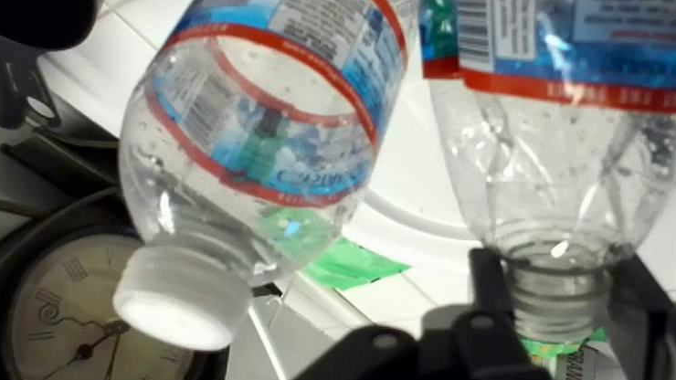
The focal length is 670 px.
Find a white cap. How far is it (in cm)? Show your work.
Location: (180, 298)
Edge pixels: (123, 273), (240, 320)
Apparent size = √((240 − 123)² + (320 − 273)²) = 126 px
Physical size ≈ 2.7 cm
Distance from the camera = focal length × physical size / apparent size = 670 × 2.7 / 126 = 14.4 cm
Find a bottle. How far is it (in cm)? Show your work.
Location: (261, 101)
Edge pixels: (154, 57), (381, 139)
Apparent size = √((381 − 154)² + (139 − 57)²) = 241 px
Physical size ≈ 5.9 cm
Distance from the camera = focal length × physical size / apparent size = 670 × 5.9 / 241 = 16.4 cm
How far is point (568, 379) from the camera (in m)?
0.524
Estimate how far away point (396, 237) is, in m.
0.452
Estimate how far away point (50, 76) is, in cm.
41.0
